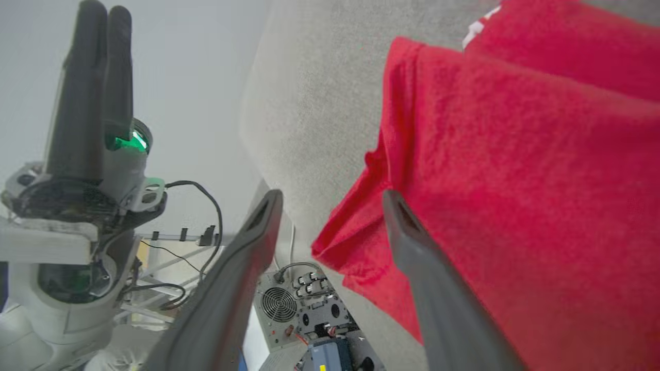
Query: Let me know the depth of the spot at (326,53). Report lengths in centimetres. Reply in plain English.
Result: Its depth is about 24.3cm.
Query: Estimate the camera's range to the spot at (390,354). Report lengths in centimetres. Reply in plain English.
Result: Roughly 16.6cm.
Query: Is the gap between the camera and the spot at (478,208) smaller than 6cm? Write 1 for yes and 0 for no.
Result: 0
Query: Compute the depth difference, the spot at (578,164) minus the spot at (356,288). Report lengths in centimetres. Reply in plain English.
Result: -7.4cm.
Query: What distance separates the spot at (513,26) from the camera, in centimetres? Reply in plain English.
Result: 12.6cm or so.
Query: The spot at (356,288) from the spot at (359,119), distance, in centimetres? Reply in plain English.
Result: approx 12.8cm
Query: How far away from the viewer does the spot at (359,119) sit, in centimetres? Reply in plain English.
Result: About 20.1cm.
